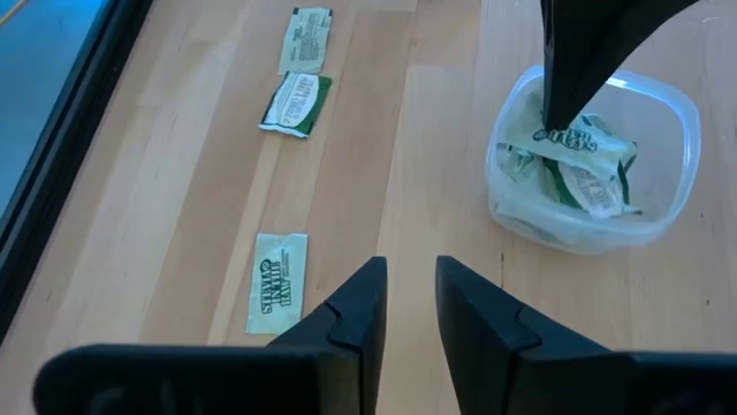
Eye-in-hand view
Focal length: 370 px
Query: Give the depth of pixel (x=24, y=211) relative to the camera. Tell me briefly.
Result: 26.1 cm, roughly.
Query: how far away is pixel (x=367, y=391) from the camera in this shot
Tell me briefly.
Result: 7.1 cm or so.
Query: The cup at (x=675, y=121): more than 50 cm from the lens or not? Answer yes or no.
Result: no
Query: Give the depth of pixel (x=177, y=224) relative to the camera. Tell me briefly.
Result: About 25.4 cm from the camera.
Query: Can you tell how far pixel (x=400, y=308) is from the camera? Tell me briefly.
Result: That's 21.3 cm.
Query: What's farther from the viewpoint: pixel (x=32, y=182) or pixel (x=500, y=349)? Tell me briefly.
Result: Farther: pixel (x=32, y=182)
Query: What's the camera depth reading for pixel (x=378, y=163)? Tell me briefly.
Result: 24.6 cm, roughly.
